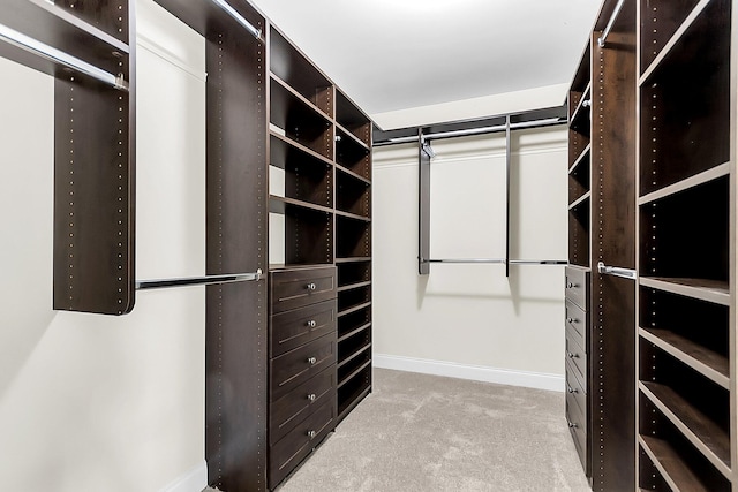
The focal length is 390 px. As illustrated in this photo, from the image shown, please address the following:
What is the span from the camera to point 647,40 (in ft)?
4.04

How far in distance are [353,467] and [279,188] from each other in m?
1.76

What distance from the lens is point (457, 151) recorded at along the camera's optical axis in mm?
3570

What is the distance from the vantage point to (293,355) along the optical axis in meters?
1.98

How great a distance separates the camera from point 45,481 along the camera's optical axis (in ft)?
4.22

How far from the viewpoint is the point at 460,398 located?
3021 millimetres

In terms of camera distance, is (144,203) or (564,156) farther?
(564,156)

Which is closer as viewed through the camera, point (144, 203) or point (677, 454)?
point (677, 454)

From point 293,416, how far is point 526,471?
124 cm

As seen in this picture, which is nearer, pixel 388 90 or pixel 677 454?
pixel 677 454

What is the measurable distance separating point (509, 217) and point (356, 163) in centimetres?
130

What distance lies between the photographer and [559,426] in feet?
8.28

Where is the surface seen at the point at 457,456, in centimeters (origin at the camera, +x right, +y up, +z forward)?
(49, -117, 217)

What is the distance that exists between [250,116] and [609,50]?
5.46ft

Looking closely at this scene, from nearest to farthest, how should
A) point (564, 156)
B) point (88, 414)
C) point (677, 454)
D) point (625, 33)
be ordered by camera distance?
1. point (677, 454)
2. point (88, 414)
3. point (625, 33)
4. point (564, 156)

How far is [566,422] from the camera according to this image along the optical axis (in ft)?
8.43

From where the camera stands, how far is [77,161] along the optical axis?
122 centimetres

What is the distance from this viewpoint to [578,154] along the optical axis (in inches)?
95.7

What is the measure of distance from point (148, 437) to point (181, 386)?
0.23 m

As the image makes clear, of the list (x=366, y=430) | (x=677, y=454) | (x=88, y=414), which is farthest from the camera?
(x=366, y=430)

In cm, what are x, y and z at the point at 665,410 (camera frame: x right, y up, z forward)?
(81, -45, 107)

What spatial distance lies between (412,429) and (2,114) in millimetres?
2480

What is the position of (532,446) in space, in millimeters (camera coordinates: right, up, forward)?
(952, -1170, 2279)
